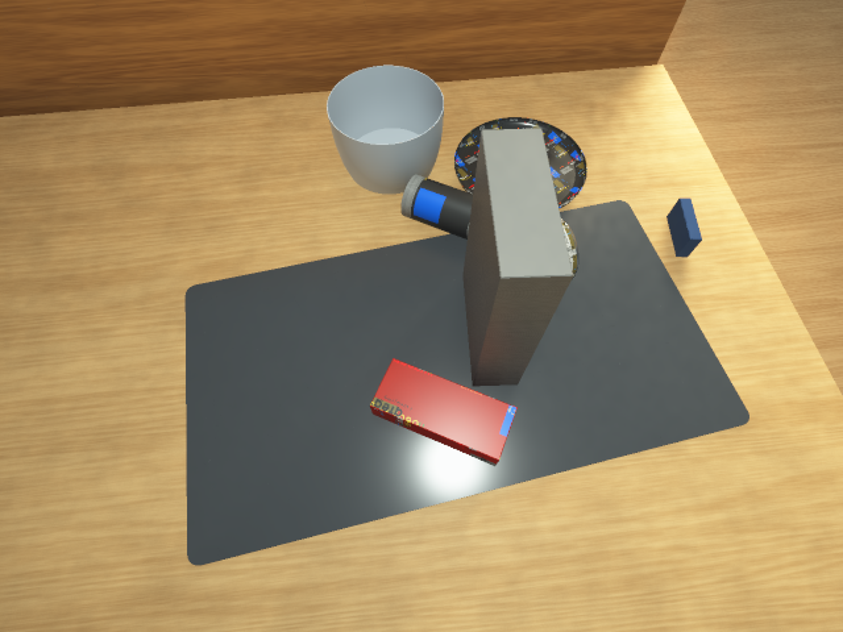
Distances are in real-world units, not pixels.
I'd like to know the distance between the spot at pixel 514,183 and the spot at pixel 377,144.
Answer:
10.8 inches
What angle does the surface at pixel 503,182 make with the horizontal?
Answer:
0 deg
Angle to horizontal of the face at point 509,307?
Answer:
90 deg
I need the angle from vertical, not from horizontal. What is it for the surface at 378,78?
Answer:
1 deg
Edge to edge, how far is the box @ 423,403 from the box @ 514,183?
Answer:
0.6 inches
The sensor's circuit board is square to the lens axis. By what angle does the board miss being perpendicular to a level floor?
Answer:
62 deg
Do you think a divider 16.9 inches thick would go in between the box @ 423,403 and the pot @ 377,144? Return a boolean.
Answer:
false
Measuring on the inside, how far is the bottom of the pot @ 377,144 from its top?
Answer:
3.9 inches
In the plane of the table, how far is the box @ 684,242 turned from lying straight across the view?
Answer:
87 deg
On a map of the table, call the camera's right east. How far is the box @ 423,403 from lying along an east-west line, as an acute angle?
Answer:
23 deg
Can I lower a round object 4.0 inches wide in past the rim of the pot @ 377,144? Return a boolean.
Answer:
true
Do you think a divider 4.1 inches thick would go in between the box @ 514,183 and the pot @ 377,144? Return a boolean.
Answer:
true
